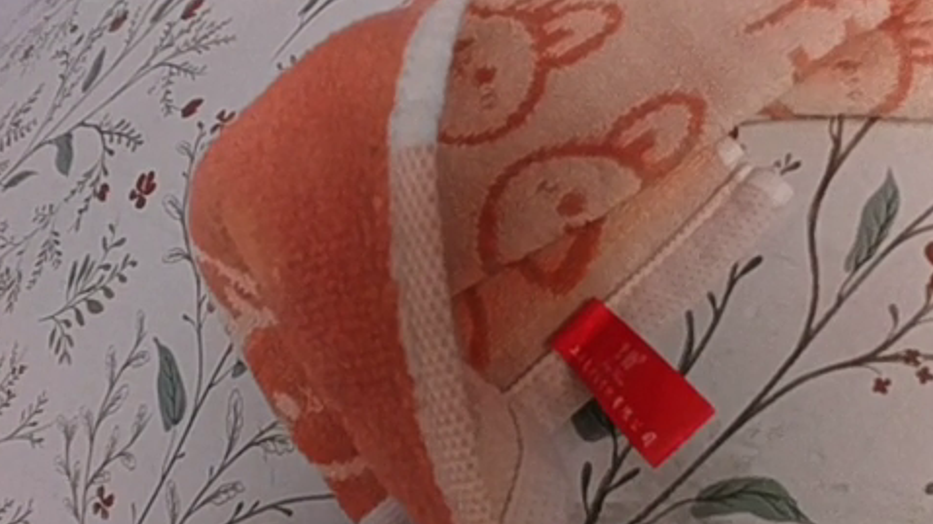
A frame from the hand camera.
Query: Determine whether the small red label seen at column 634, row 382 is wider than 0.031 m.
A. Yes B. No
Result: B
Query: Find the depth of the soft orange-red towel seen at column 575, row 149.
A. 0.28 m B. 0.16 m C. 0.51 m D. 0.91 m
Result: B
